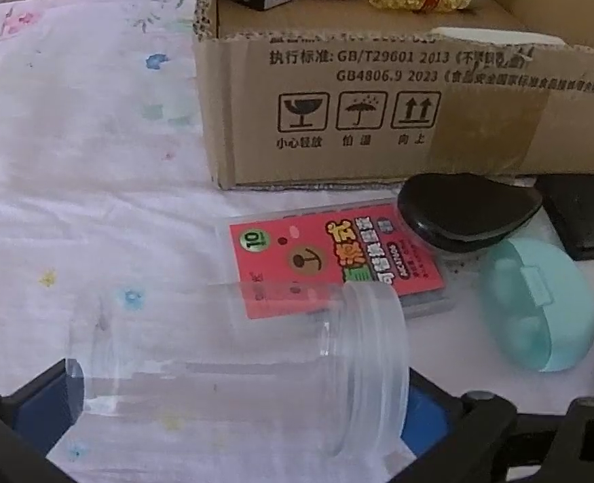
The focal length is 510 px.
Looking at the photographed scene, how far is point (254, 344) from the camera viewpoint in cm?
13.3

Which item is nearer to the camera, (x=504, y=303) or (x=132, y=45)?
(x=504, y=303)

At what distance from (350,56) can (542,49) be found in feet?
0.279

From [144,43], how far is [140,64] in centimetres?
2.8

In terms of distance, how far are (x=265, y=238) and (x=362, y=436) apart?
0.305ft

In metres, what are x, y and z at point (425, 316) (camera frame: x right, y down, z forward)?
(0.050, 0.029, 0.189)

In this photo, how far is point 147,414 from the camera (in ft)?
0.408

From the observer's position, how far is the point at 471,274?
0.666 feet

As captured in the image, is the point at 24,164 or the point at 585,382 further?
the point at 24,164

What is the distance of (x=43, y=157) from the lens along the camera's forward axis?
0.748 ft

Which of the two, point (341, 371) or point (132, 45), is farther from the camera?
point (132, 45)

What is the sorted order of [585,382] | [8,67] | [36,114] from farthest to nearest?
1. [8,67]
2. [36,114]
3. [585,382]

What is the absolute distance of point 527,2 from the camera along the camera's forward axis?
339 millimetres

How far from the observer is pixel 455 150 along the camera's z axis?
0.728 ft

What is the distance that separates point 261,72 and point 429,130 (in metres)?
0.079

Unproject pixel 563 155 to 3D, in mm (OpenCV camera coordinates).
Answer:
(138, -43, 233)

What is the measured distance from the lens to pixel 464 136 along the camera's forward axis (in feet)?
0.710

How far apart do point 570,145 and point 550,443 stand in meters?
0.189

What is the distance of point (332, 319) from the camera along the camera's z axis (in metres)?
0.136

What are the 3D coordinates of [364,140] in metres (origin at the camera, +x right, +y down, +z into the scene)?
(0.029, -0.043, 0.211)

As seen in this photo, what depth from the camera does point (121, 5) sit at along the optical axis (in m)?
0.346

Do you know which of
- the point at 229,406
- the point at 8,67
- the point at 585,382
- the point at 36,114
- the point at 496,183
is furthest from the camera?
the point at 8,67

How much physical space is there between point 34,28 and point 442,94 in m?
0.300
